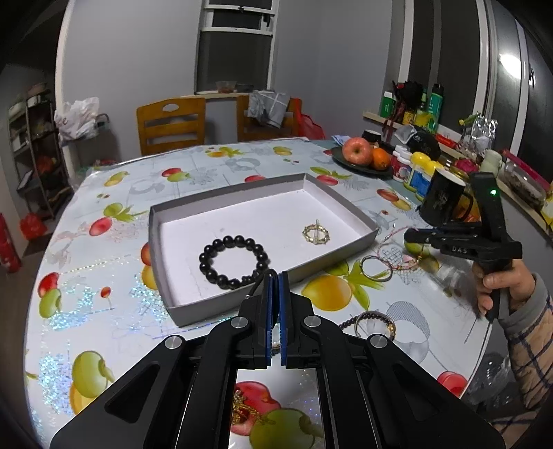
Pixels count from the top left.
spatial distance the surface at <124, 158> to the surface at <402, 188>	151.3 centimeters.
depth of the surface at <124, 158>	108.1 centimeters.
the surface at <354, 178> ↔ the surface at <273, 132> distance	92.7 centimeters.
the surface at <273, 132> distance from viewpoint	128.2 centimeters.
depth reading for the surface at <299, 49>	113.2 centimeters.
